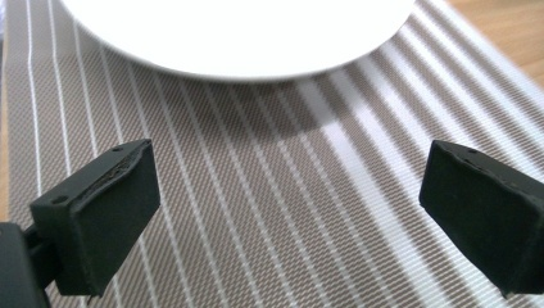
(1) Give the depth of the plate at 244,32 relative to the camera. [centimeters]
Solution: 17.9 centimeters
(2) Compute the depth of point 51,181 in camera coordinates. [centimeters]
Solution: 13.0 centimeters
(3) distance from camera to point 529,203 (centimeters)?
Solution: 5.8 centimeters
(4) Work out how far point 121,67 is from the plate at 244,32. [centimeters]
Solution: 7.8 centimeters
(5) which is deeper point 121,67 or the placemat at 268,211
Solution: point 121,67
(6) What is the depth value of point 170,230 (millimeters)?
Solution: 124 millimeters
